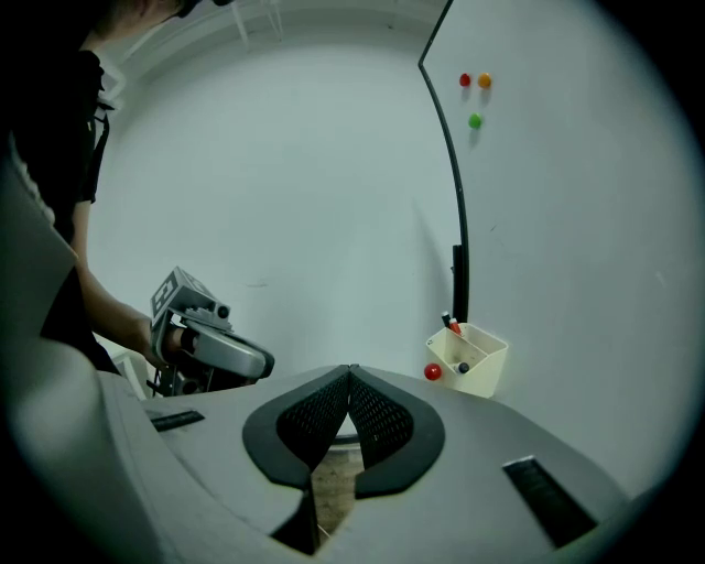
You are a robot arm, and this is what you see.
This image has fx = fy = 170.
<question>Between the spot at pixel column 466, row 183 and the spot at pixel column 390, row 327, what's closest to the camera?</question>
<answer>The spot at pixel column 466, row 183</answer>
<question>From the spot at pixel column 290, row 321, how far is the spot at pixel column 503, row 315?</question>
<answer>Approx. 738 mm</answer>
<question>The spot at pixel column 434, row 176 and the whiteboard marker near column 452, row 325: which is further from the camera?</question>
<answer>The spot at pixel column 434, row 176</answer>
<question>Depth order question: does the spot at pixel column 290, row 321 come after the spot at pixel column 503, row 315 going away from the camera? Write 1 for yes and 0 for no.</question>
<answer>1</answer>
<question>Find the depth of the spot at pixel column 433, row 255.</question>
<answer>Approx. 748 mm</answer>
